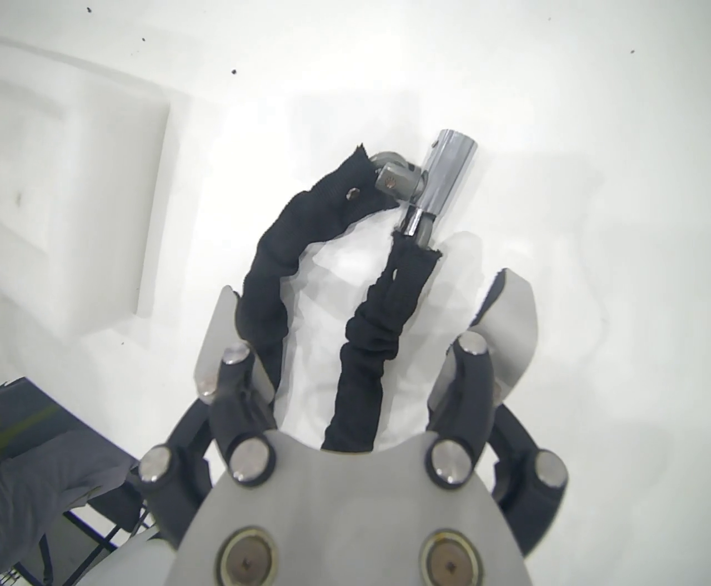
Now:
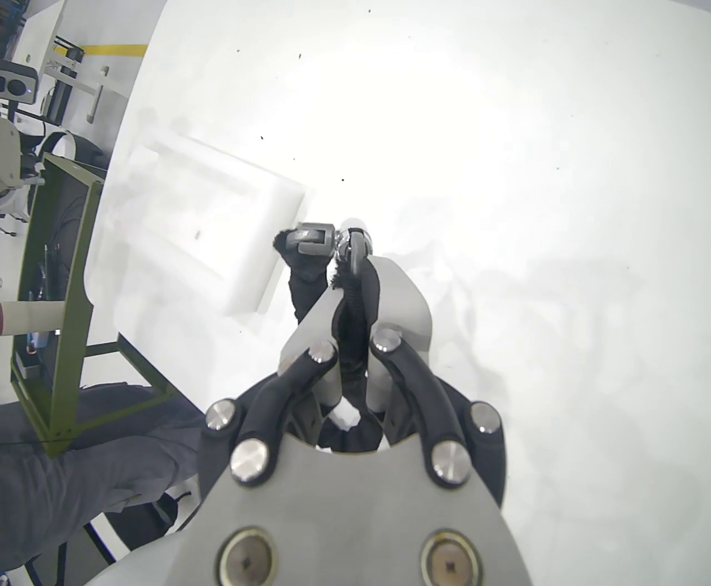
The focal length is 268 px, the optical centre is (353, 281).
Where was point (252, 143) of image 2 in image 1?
[70, 18]
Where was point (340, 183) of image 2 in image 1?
[232, 78]
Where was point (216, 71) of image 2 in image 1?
out of view
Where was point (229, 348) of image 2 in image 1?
[115, 365]
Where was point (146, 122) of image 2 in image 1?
out of view
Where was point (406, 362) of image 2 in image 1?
moved
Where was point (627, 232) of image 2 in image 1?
out of view
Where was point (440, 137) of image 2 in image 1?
out of view
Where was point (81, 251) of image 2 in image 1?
out of view
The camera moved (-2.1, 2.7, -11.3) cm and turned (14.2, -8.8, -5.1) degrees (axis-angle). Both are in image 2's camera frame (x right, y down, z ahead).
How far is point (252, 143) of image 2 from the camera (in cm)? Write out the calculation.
Same point in image 1: (70, 18)
Lens distortion: too large to triangulate
Depth: about 32.7 cm
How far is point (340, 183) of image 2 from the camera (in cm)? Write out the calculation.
Same point in image 1: (232, 78)
Lens distortion: too large to triangulate
Depth: about 28.1 cm
